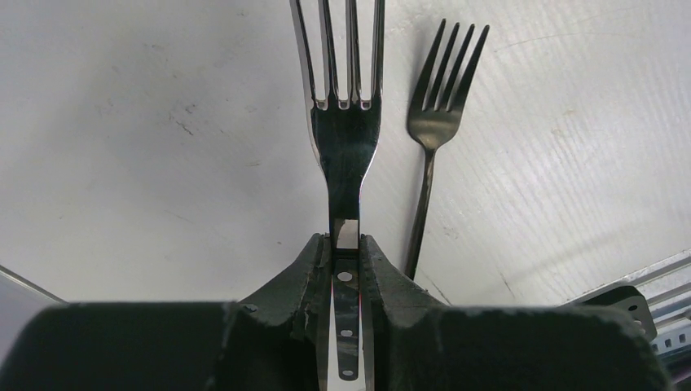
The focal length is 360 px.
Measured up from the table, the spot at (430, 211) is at 0.0 cm.
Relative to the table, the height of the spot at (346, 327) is 8.5 cm.
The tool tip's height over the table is 5.5 cm.
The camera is 17.0 cm above the table.
